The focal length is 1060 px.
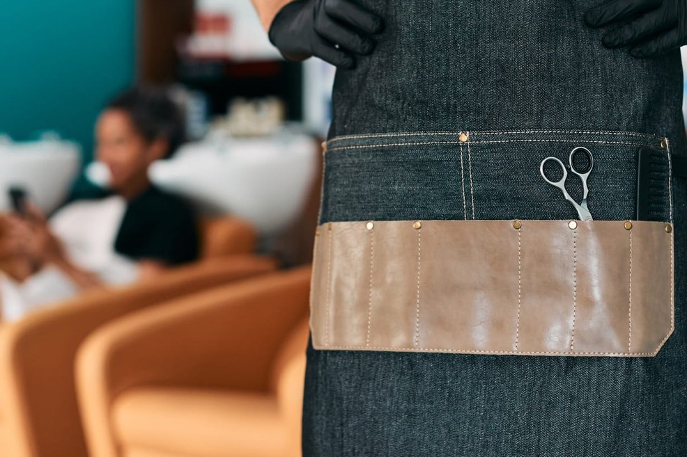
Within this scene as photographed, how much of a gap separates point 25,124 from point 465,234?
3.41m

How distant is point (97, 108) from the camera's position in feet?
14.2

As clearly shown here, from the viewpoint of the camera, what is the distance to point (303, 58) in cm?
110

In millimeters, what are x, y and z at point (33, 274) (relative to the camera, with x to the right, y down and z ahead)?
(-867, 128, 2981)

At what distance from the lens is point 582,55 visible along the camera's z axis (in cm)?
94

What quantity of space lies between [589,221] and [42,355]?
1.64 metres

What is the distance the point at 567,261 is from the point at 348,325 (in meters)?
0.21

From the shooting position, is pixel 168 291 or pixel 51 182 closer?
pixel 168 291

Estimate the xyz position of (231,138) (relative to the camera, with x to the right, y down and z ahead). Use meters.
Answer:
(-0.41, -0.33, 3.90)

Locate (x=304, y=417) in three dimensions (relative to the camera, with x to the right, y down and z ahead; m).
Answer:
(-0.04, 0.19, 1.09)

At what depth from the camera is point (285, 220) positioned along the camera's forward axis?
295 cm

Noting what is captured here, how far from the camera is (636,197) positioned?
924 millimetres

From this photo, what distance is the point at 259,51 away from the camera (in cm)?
430

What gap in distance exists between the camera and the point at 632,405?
0.92 meters

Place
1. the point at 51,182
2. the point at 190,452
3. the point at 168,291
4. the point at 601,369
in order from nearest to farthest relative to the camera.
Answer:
1. the point at 601,369
2. the point at 190,452
3. the point at 168,291
4. the point at 51,182

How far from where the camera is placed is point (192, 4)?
4.48 m

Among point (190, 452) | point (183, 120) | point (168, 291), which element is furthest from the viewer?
point (183, 120)

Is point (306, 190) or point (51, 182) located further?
point (51, 182)

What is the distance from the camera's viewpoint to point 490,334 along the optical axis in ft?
3.06

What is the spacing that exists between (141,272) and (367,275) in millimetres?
1808

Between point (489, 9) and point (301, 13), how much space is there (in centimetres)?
21

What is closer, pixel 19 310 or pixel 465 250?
pixel 465 250

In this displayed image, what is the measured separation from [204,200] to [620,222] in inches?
79.5
